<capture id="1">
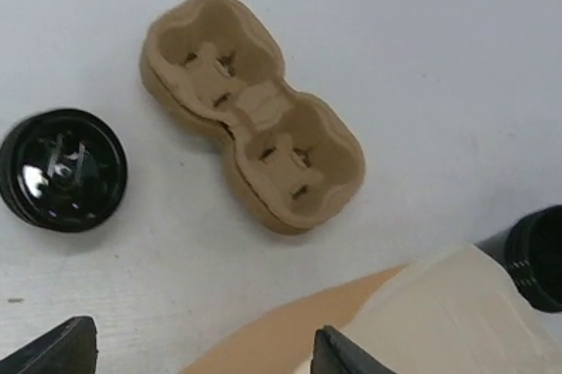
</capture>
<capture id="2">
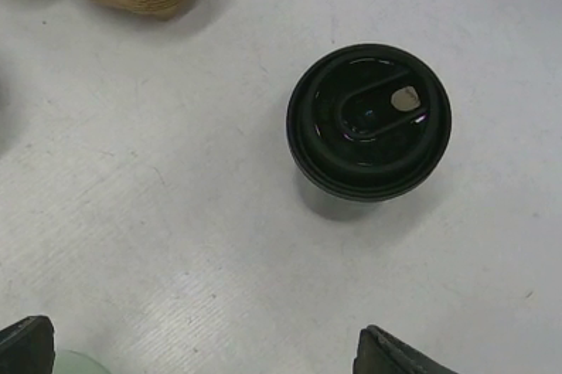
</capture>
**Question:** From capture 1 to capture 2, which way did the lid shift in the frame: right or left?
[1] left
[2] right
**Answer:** 2

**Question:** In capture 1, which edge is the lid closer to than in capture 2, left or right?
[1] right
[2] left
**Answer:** 2

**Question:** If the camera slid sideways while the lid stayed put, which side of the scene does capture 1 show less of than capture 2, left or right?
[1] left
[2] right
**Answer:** 1

